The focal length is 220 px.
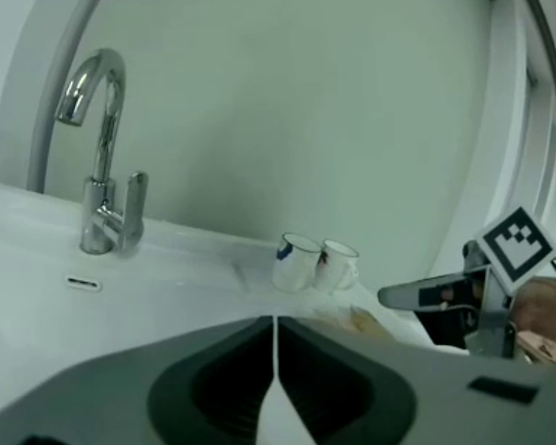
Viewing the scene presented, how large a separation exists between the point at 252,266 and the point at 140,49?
0.52 meters

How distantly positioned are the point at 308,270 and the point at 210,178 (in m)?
0.31

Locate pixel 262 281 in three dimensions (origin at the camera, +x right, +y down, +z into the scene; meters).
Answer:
(-0.029, 0.108, 0.395)

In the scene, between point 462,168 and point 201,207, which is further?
point 462,168

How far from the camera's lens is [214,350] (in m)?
0.07

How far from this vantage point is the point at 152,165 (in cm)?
43.2

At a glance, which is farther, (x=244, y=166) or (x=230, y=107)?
(x=244, y=166)

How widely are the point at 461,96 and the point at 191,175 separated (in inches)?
44.66

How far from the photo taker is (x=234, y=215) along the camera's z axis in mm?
540

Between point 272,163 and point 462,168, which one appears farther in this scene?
point 462,168

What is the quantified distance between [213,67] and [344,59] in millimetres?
356

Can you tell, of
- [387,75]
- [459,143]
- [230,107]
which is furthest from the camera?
[459,143]

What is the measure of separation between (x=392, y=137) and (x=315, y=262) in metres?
0.53

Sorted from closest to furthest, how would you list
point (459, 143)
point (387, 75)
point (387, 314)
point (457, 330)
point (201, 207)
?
point (457, 330)
point (387, 314)
point (201, 207)
point (387, 75)
point (459, 143)

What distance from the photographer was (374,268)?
0.81 meters

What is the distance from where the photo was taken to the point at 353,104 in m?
0.55

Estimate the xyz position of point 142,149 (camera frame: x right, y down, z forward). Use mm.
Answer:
(-296, -156, 413)

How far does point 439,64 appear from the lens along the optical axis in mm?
611

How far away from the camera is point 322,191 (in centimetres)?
60.8

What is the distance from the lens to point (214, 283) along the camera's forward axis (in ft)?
1.09

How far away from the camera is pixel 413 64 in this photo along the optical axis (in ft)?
1.88

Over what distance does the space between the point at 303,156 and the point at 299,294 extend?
34.5cm

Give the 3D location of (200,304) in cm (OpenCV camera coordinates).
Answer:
(-11.3, 12.0, 29.8)
